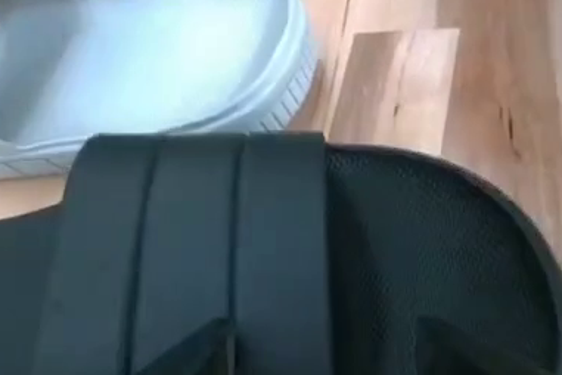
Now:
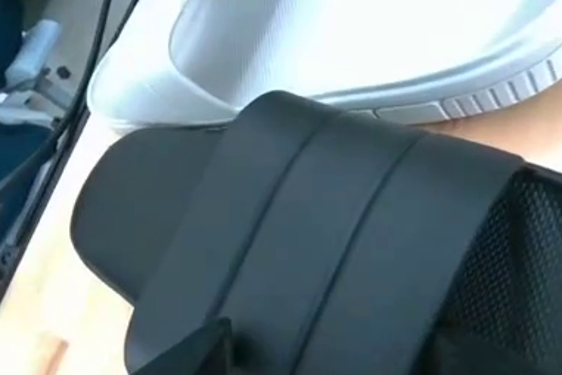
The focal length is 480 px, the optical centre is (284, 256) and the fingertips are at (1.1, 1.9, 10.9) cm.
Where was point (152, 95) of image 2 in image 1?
out of view
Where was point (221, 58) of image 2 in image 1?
[3, 102]
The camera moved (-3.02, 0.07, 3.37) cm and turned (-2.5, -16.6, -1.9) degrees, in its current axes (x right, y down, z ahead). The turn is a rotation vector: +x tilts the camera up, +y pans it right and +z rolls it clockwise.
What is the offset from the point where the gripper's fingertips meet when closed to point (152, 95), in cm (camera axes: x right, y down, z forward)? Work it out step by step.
Same point in image 1: out of view, so can't triangulate
Depth ~ 20.1 cm
Right of the camera = (x - centre x) * depth / focal length = (152 - 284) * 20.1 / 480 = -5.5 cm
Down from the camera = (y - centre y) * depth / focal length = (95 - 256) * 20.1 / 480 = -6.7 cm
From the fingertips = (right, down, depth) - fingertips = (-5.5, -6.7, 20.1) - (1.1, 1.9, 10.9) = (-6.6, -8.6, 9.2) cm
Between the fingers? no
